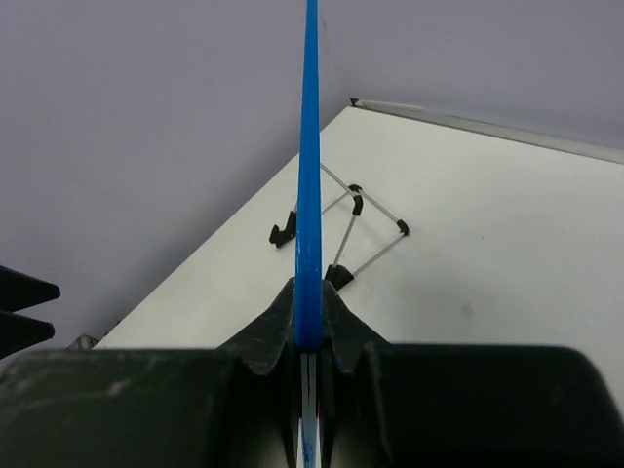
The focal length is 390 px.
[request] How do pixel (341, 202) and pixel (359, 56) compare, which is closer to the camera?
[reply] Pixel (341, 202)
[request] How do pixel (175, 78) and pixel (324, 296) compare, which is closer to the camera?
[reply] Pixel (324, 296)
[request] How do pixel (245, 235) and pixel (414, 278) compare, which is closer to the camera?
[reply] Pixel (414, 278)
[request] Estimate depth: pixel (51, 225). Round it.
[reply] 64 centimetres
